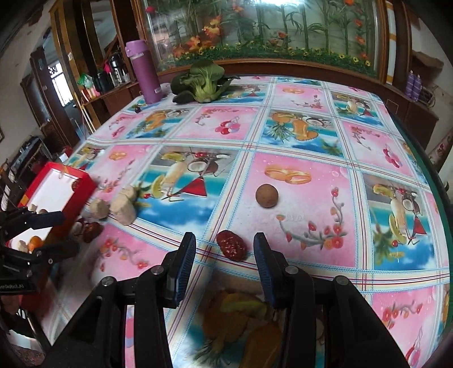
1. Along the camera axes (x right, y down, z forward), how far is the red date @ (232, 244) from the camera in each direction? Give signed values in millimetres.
(6, 41, 130)
